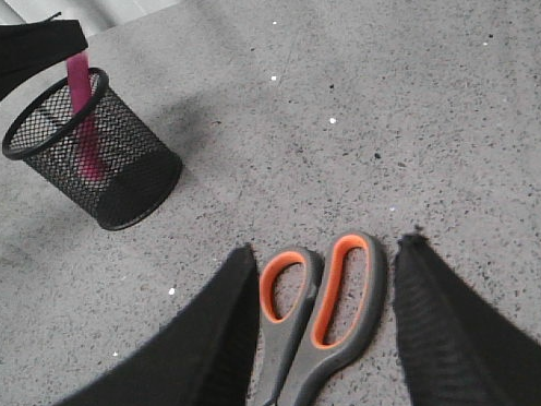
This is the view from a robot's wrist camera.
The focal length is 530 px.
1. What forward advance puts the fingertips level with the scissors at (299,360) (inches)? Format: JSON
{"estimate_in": 4.4}
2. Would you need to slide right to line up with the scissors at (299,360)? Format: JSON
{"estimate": false}
